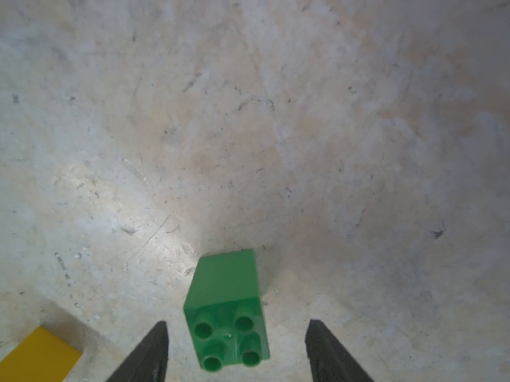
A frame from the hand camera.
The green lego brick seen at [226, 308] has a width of 3.1 centimeters.
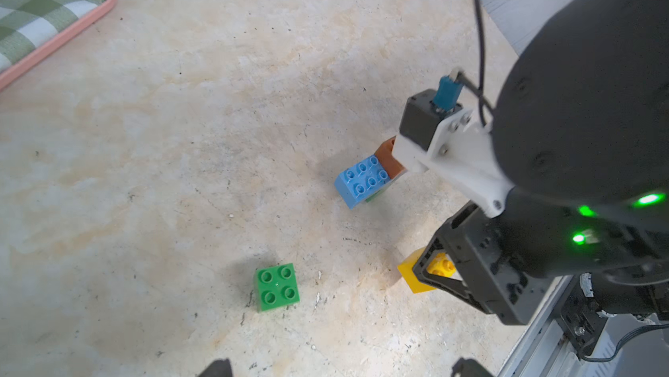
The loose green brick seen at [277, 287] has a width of 3.5 centimeters.
